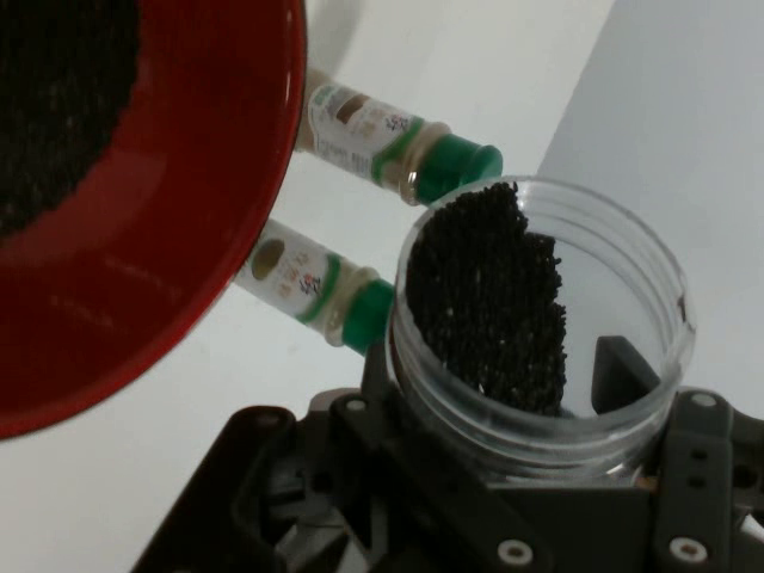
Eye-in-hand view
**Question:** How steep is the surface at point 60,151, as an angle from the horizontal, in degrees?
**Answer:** 18°.

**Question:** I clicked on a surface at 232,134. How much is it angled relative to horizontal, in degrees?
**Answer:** 65°.

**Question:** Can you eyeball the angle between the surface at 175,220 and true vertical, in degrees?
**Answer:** 26°.

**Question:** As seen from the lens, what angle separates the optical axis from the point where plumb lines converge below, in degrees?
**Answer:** 69°.

